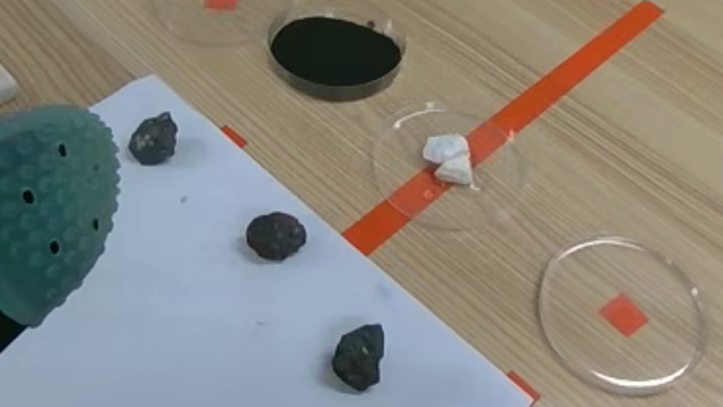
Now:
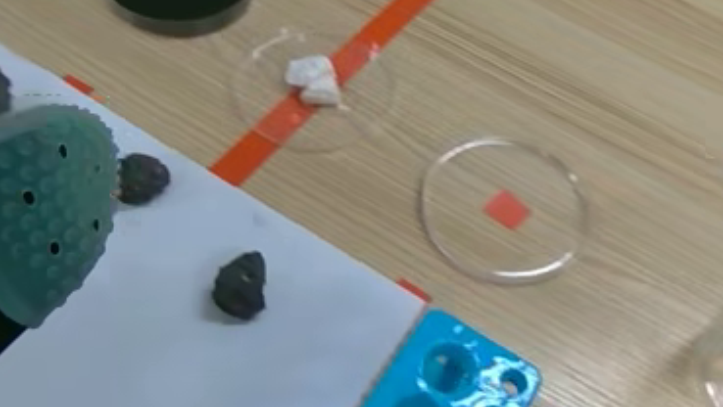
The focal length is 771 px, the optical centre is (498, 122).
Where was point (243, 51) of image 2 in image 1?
[386, 121]
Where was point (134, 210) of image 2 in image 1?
[269, 265]
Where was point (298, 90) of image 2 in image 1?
[433, 167]
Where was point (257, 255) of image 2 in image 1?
[378, 328]
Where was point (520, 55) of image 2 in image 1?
[651, 156]
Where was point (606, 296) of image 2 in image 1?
out of view
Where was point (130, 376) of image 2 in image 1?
out of view
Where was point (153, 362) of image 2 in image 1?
out of view
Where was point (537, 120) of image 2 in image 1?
[663, 225]
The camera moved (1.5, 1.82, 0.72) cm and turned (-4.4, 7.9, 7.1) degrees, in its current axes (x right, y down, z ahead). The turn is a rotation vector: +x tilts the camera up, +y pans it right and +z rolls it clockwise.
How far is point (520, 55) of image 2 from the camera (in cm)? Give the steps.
Same point in image 1: (651, 156)
Lens distortion: small
Corrected for the turn = (651, 156) rotated by (4.4, -7.9, -7.1) degrees = (542, 84)
Shift in y = 84 − 55 = 29 px
Pixels from centre = 84 − 122 = -38 px
Depth = (focal length × move down − pixels from centre × move ahead) / shift = (771 × 1.82 − (-38) × 0.72) / 29 = (1403.22 − (-27.36)) / 29 = 1430.58 / 29 = 49.3 cm
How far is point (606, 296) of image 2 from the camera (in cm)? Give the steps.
Same point in image 1: out of view, so can't triangulate
Estimated depth ≈ 39.0 cm
